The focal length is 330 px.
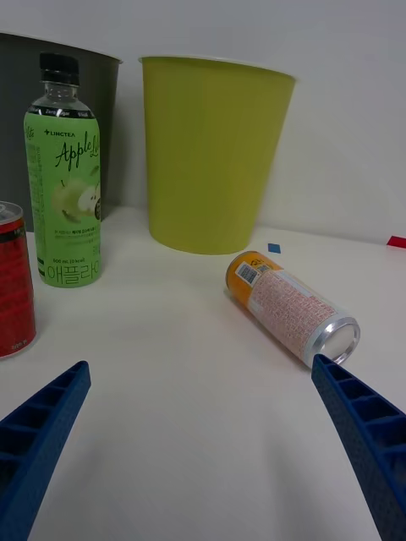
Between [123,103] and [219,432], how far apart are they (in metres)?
0.524

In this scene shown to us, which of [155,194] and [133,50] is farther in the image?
[133,50]

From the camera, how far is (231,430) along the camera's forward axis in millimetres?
212

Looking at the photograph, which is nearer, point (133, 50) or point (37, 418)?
point (37, 418)

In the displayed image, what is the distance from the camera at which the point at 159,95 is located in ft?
1.253

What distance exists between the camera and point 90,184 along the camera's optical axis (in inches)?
11.95

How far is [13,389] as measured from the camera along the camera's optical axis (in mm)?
219

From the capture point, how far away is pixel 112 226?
515 millimetres

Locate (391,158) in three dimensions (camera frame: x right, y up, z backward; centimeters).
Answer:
(31.3, 18.7, -54.3)

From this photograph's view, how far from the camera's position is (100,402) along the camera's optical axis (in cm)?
21.8

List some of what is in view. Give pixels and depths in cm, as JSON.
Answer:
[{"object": "gray bin", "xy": [17, 128], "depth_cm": 38.9}, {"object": "short red can", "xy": [13, 287], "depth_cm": 22.1}, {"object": "green plastic bottle", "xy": [63, 212], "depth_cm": 30.0}, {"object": "small container", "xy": [288, 308], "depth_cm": 27.4}, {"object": "light green bin", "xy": [212, 161], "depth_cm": 39.8}]

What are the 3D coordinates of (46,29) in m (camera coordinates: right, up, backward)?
(-0.238, 0.372, -0.505)

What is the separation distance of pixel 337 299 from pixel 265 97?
0.246m

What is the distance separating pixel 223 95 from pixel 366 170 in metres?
0.323

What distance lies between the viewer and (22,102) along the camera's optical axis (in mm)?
376

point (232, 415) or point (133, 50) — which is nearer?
point (232, 415)

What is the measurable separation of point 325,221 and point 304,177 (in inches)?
3.56

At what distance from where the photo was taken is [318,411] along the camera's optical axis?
9.22 inches
